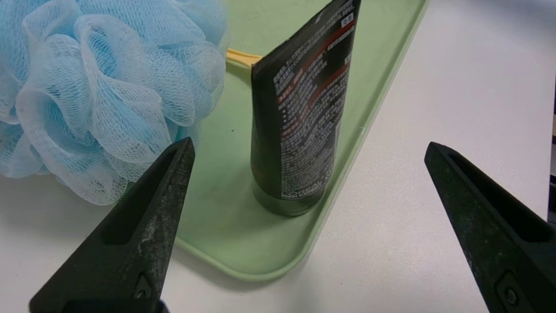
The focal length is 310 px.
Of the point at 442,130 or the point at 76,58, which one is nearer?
the point at 76,58

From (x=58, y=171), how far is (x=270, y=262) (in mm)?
119

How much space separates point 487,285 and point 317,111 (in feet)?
0.28

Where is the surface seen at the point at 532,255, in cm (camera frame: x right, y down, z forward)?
(5.7, 2.2, 6.8)

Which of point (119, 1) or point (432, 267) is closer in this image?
point (119, 1)

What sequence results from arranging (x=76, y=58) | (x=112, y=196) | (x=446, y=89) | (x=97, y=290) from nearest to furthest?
(x=97, y=290), (x=76, y=58), (x=112, y=196), (x=446, y=89)

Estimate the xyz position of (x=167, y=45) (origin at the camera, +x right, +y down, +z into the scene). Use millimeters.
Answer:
(-53, -53, 150)

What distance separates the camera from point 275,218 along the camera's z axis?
200 millimetres

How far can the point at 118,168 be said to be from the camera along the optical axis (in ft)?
0.50

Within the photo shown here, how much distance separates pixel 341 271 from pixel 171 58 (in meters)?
0.15

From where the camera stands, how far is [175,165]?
0.10m

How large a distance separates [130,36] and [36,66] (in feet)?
0.13

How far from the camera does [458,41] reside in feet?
1.02

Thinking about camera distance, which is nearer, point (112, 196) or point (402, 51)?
point (112, 196)

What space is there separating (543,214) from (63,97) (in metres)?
0.30

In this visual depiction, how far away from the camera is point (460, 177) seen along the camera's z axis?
0.09 metres

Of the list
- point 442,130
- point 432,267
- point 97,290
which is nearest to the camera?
point 97,290

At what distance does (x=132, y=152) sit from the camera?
0.460 ft

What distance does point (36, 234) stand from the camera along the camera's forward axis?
0.19 meters

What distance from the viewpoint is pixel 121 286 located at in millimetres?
64

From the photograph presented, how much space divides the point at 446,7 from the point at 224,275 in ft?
1.17

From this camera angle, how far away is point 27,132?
0.13 metres

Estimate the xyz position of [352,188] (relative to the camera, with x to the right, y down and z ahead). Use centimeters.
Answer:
(5.2, 2.3, 21.7)
